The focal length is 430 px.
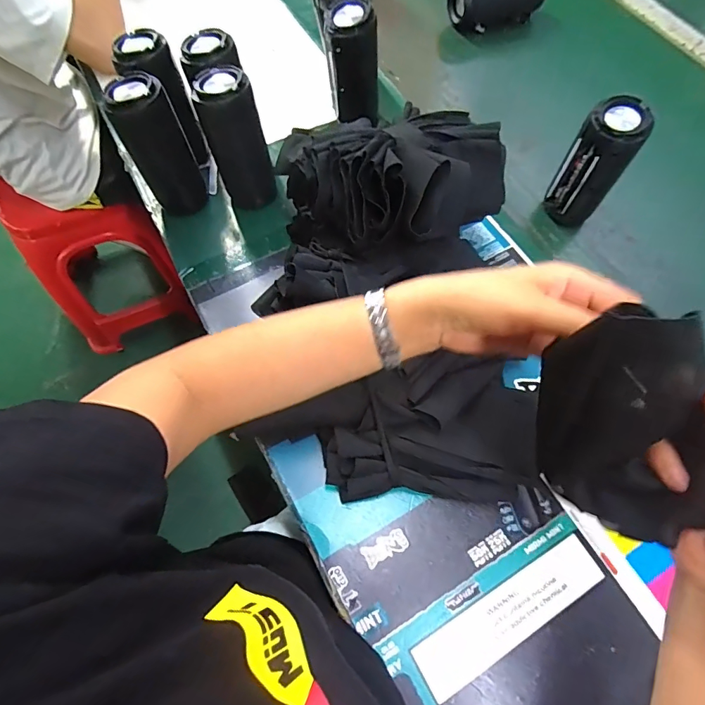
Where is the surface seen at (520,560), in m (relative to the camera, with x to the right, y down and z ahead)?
(0.152, 0.188, 0.390)

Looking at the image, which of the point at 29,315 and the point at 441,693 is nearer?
the point at 441,693

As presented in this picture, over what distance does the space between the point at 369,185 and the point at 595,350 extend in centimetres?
23.5

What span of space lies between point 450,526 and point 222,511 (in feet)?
2.77

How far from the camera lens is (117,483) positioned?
215 mm

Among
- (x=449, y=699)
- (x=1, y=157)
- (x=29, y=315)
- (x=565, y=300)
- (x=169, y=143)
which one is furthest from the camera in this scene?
(x=29, y=315)

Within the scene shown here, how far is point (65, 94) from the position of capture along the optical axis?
74.6cm

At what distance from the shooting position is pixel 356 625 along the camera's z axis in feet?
1.19

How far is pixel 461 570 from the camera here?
0.39 metres

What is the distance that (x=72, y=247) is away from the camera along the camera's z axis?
0.91 metres

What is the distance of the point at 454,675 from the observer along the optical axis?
35.2cm

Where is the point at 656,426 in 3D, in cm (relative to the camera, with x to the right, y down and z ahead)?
(17.5, 4.3, 24.9)

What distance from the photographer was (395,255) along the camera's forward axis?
1.336ft

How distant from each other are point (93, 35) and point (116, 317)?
69.3 cm

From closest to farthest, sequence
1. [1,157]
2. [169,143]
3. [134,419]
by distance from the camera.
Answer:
[134,419], [169,143], [1,157]

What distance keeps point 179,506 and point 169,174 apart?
0.81m

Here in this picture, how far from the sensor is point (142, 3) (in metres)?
0.68

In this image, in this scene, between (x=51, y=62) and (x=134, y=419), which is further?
(x=51, y=62)

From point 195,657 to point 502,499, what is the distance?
0.31 meters

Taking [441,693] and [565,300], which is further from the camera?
[441,693]

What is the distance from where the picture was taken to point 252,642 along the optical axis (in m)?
0.21

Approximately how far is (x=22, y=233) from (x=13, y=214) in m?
0.04

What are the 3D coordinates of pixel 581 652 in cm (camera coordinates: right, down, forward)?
(19.3, 25.2, 36.3)
